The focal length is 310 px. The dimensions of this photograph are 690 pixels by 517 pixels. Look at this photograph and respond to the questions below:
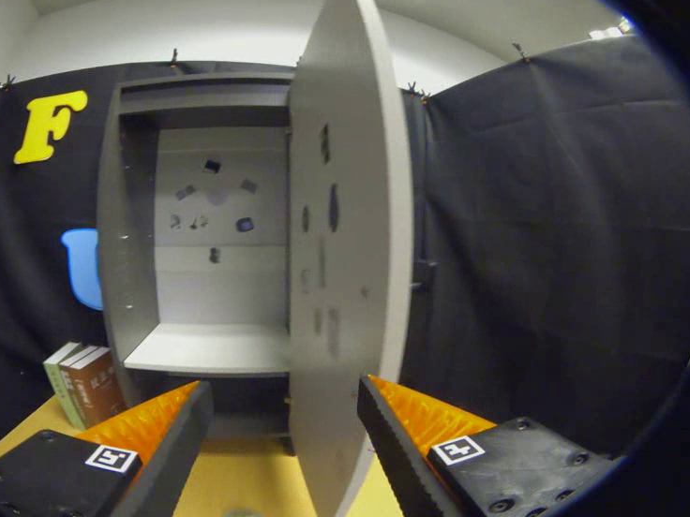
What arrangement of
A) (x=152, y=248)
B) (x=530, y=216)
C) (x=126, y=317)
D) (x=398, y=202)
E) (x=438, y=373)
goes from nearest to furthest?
(x=398, y=202) < (x=126, y=317) < (x=152, y=248) < (x=530, y=216) < (x=438, y=373)

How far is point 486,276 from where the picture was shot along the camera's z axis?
3.439 feet

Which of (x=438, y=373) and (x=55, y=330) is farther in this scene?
(x=438, y=373)

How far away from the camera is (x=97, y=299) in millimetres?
662

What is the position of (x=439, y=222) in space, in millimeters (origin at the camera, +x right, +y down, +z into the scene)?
(408, -172, 1270)

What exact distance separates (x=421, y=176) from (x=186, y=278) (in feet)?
3.489

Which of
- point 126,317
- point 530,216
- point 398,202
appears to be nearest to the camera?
point 398,202

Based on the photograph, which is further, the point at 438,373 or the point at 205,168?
the point at 438,373

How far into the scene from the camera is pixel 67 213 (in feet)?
2.003

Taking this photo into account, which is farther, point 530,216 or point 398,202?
point 530,216

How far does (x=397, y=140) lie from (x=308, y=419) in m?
0.426

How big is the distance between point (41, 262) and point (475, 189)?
4.997ft

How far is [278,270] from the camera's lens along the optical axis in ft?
2.564

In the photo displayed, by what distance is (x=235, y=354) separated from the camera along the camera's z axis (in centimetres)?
54.1

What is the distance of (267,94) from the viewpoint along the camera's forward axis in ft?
1.575

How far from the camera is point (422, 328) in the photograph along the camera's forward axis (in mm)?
1347

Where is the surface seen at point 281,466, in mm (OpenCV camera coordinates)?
(-107, 529, 517)

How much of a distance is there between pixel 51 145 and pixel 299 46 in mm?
1061

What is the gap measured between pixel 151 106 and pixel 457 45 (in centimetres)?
199.3

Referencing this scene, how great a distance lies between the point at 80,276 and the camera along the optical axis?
63.8 centimetres

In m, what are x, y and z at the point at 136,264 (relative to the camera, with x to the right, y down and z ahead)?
(-0.442, 0.018, 0.549)

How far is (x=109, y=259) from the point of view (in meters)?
0.424

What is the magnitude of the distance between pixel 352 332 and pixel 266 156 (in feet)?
2.175
